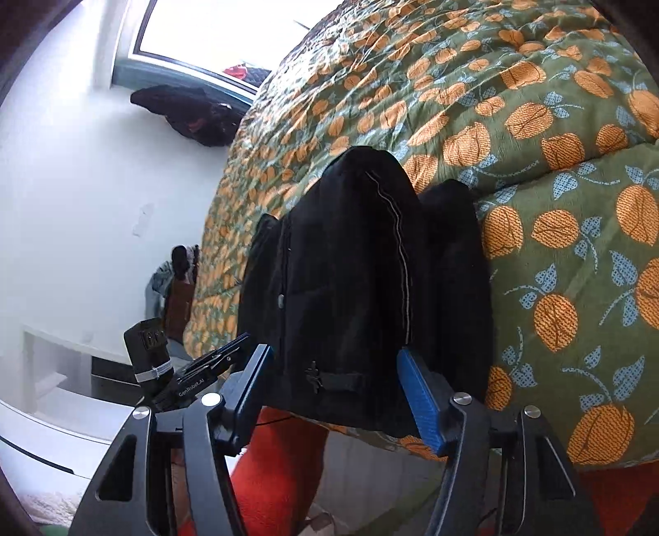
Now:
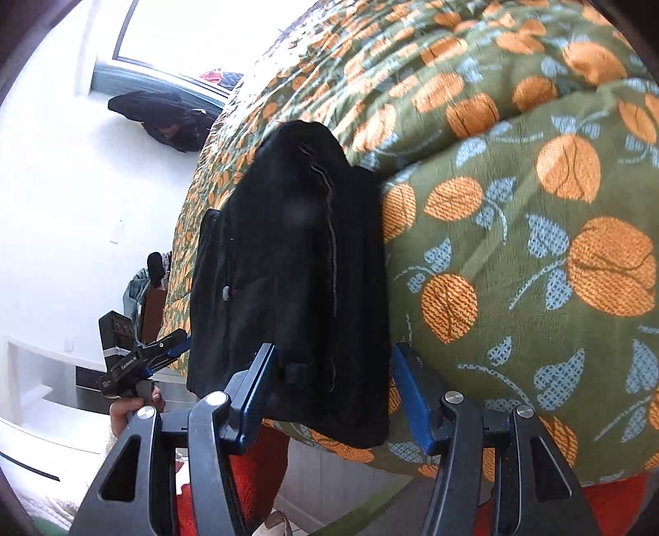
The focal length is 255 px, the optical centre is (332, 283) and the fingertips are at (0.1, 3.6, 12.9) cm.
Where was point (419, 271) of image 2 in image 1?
[531, 290]
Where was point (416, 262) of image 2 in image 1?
[527, 281]
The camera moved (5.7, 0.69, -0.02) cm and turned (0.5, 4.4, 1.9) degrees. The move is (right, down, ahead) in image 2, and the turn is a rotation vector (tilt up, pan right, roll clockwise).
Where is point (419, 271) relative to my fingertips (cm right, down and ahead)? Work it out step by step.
Match in image 1: (531, 290)
Lens distortion: too large to triangulate
Depth by eye ≈ 11.3 cm
Right of the camera ≈ 4.0 cm
Down from the camera ≈ -0.6 cm
From the fingertips = (right, down, depth) − fingertips = (4.0, -0.6, 11.3) − (0.1, 3.6, 12.9) = (3.9, -4.2, -1.6) cm
Between the fingers? no
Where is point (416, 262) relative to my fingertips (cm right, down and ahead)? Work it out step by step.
Match in image 1: (527, 281)
Lens distortion: too large to triangulate
Depth by eye ≈ 11.5 cm
Right of the camera = (x − centre x) × depth ÷ focal length = (416 − 332) × 11.5 ÷ 255 = 3.8 cm
Down from the camera = (y − centre y) × depth ÷ focal length = (262 − 283) × 11.5 ÷ 255 = -0.9 cm
From the fingertips = (right, down, depth) − fingertips = (3.8, -0.9, 11.5) − (0.1, 3.6, 12.9) = (3.7, -4.5, -1.4) cm
Between the fingers? no
